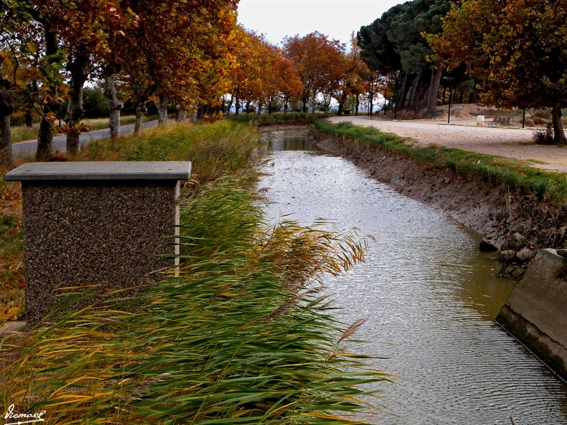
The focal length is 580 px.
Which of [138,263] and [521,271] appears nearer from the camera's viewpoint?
[138,263]

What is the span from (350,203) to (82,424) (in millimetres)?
11945

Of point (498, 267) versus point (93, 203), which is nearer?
point (93, 203)

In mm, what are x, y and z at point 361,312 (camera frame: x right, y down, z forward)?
(920, 1179, 6899)

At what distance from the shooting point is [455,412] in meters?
4.77

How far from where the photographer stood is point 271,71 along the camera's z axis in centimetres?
5989

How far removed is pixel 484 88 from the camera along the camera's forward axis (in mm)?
20710

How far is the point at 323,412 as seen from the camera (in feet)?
12.6

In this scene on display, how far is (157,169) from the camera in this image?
16.2 ft

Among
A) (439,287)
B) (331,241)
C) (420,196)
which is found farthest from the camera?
(420,196)

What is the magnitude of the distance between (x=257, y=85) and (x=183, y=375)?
49.9 meters

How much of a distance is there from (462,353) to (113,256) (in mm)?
3562

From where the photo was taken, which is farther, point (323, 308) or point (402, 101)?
point (402, 101)

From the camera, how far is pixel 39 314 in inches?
189

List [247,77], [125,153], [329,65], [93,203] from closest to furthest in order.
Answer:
[93,203], [125,153], [247,77], [329,65]

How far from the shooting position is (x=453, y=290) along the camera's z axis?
7963 mm

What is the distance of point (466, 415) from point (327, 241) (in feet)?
13.2

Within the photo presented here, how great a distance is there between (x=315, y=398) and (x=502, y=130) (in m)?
29.1

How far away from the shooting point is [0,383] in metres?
3.52

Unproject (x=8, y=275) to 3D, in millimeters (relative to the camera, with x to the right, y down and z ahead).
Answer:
(-2769, 638, 5886)

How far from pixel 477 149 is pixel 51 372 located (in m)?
16.3

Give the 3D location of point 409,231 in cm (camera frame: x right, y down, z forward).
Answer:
(251, 37, 1160)

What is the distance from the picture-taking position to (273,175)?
20.1 m
